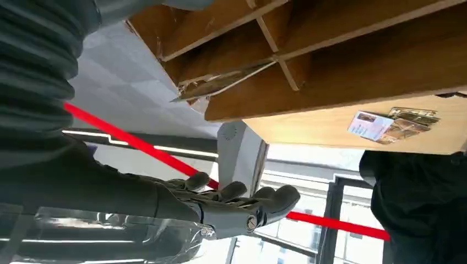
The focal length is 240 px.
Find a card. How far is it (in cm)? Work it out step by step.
Location: (370, 125)
Edge pixels: (352, 120), (385, 130)
Size in the image = √((385 − 352)² + (130 − 120)²) = 34 px
Real size ≈ 5.7 cm
Distance from the camera = focal length × real size ÷ size in the image = 240 × 5.7 ÷ 34 = 40.2 cm
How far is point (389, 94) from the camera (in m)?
0.109
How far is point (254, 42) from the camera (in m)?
0.161
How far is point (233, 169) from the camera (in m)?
1.291
